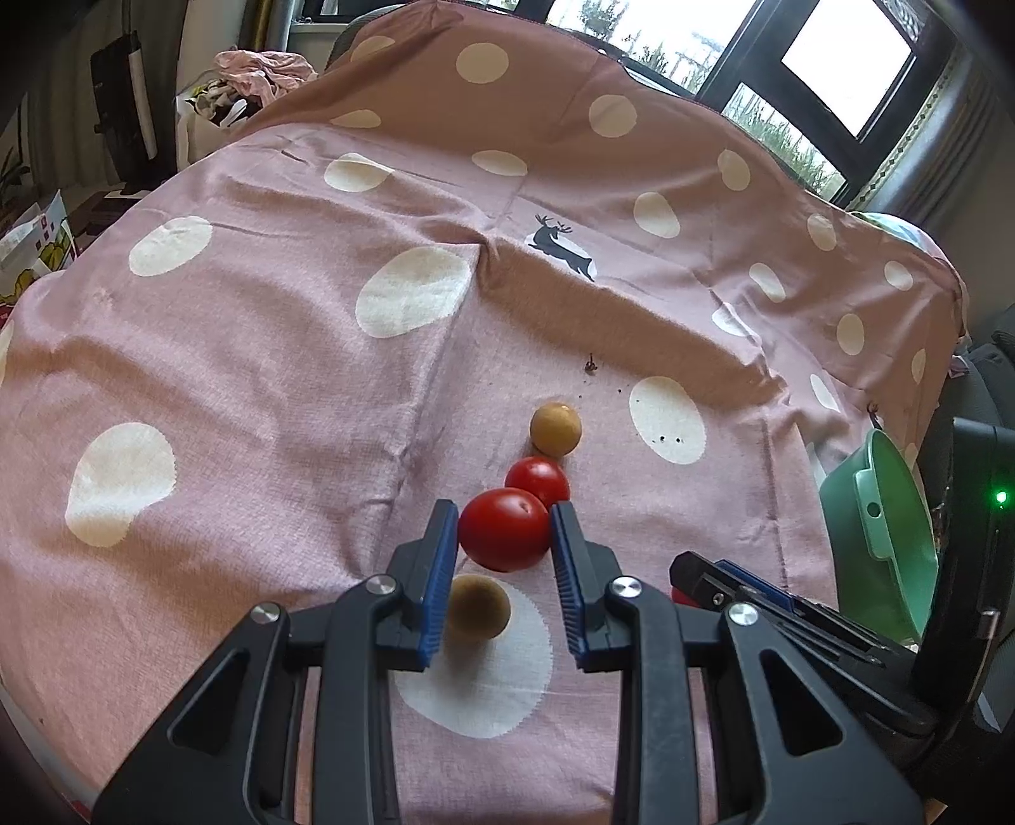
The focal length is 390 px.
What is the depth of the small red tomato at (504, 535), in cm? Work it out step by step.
Real size ≈ 2.6 cm
Edge pixels: (504, 488), (504, 572)
Apparent size = 572 - 488 = 84 px
Depth = focal length · real size / apparent size = 390 · 2.6 / 84 = 12.1 cm
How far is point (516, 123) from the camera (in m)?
0.404
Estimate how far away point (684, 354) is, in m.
0.270
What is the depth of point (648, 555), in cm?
18.8
